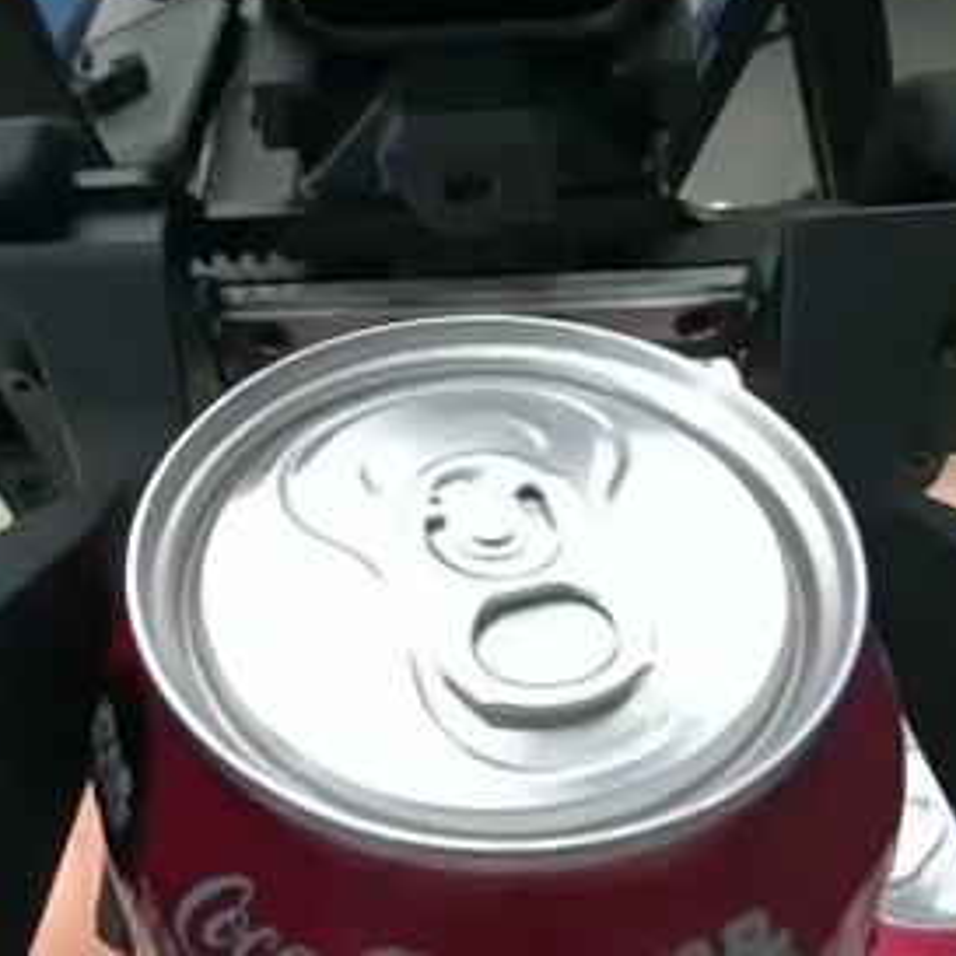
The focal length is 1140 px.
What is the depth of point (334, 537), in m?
0.087
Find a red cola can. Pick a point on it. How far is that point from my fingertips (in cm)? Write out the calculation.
Where the fingertips would meet: at (503, 535), depth: about 11.0 cm
Red cola can: at (502, 723), depth: about 7.5 cm
Forward = object depth - fingertip depth = 7.5 - 11.0 = -3.5 cm
Right of the fingertips: about -0.3 cm
Down from the fingertips: about 0.6 cm
Distance = sqrt(forward^2 + right^2 + down^2) = sqrt((-3.5)^2 + (-0.3)^2 + 0.6^2) = 3.6 cm
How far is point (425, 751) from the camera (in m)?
0.074
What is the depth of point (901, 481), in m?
0.133
